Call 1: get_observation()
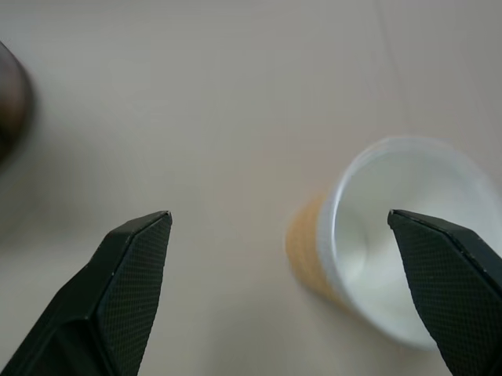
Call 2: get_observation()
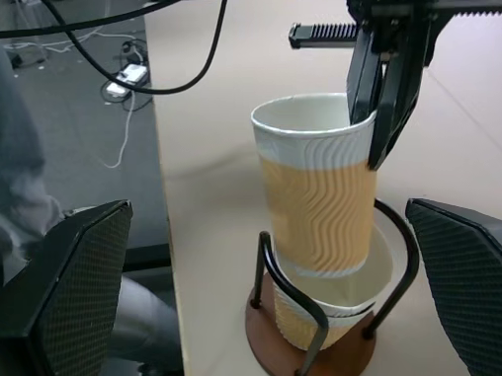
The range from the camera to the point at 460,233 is 8.3 cm.
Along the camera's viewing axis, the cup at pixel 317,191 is 19.2 cm out.
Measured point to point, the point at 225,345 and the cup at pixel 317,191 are 18.0 cm apart.
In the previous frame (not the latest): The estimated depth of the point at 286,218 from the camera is 20.2 cm.
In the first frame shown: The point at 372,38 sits 25.5 cm from the camera.
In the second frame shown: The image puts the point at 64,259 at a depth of 6.7 cm.
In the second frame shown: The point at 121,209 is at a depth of 9.5 cm.
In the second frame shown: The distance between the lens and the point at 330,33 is 23.2 cm.
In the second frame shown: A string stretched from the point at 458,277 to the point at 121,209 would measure 7.7 cm.
